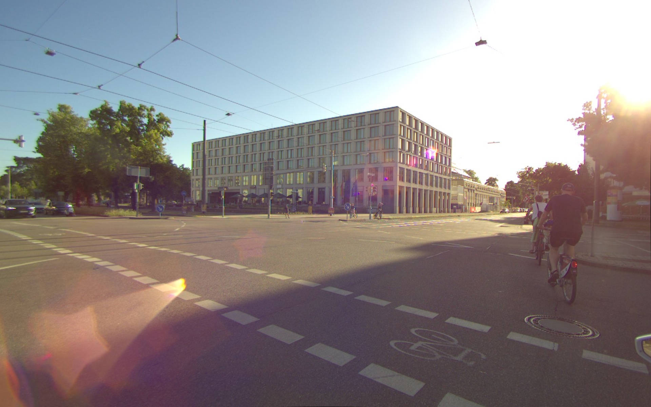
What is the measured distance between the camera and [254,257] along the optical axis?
815cm

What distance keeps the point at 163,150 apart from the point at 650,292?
167ft

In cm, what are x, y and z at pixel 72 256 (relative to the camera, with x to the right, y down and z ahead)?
(-587, 111, 767)

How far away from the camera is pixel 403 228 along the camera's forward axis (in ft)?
63.3

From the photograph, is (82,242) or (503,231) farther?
(503,231)

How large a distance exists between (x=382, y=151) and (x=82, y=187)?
61.2 meters

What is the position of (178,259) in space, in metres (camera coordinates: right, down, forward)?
(-3.36, 1.17, 7.53)

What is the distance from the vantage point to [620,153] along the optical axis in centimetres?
2835

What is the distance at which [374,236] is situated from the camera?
13414mm

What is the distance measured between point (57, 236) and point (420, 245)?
12886mm

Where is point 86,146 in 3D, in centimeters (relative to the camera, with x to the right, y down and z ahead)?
(-3762, -896, 5204)

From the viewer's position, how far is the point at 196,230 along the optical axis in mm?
15236

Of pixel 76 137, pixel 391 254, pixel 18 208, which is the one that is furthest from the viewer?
pixel 76 137

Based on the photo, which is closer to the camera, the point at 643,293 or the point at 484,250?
the point at 643,293

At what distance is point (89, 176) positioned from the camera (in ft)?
209

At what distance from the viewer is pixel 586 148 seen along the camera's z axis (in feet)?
92.9

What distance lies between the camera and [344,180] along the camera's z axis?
244 ft

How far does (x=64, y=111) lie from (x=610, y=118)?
9131cm

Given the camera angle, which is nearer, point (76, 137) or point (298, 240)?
point (298, 240)

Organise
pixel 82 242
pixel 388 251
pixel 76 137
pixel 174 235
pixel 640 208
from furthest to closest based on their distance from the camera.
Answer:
pixel 76 137 → pixel 640 208 → pixel 174 235 → pixel 82 242 → pixel 388 251

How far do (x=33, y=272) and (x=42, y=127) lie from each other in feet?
264

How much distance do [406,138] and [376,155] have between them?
27.7ft

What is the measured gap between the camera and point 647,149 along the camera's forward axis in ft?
75.5
